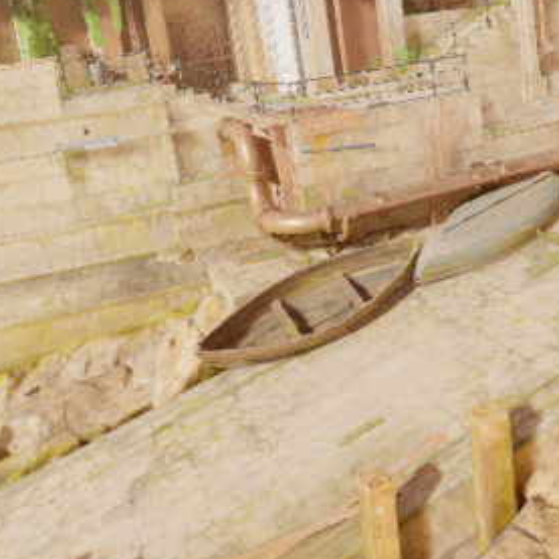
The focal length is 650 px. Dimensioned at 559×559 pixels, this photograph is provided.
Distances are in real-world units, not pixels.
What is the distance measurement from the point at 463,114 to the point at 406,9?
8044 millimetres

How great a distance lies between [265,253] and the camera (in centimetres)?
1674

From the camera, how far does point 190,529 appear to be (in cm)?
1094

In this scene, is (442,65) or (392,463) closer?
(392,463)

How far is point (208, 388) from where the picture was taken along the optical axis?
14.2 metres

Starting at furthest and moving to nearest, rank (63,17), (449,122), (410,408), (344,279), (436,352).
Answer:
1. (63,17)
2. (449,122)
3. (344,279)
4. (436,352)
5. (410,408)

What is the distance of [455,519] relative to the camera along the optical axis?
31.8ft

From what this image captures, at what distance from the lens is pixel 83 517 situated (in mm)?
12140

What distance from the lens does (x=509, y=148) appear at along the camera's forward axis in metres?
17.3

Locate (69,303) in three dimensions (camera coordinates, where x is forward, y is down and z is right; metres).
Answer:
(17.06, 0.42, -5.12)

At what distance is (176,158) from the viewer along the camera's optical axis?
18.4 meters

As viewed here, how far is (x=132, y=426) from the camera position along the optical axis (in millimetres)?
14026

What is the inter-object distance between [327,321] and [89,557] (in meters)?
6.22

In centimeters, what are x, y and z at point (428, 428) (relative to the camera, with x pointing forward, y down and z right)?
(1079, 228, 243)

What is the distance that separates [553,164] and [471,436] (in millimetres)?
10117

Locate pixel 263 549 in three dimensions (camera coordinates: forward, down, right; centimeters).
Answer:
(993, 360, -15)

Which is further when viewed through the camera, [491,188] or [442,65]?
[442,65]

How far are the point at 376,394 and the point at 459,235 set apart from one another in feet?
14.4

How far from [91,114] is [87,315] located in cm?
527

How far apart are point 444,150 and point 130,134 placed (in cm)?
855

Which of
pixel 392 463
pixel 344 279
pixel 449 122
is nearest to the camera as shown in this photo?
pixel 392 463

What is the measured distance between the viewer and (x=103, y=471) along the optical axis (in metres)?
13.1
